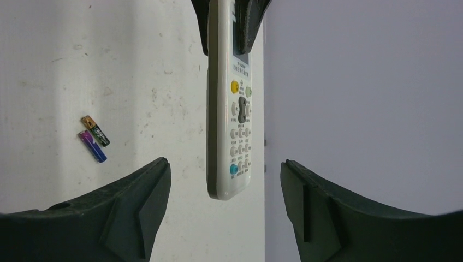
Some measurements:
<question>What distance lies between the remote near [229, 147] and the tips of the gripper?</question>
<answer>0.8 cm</answer>
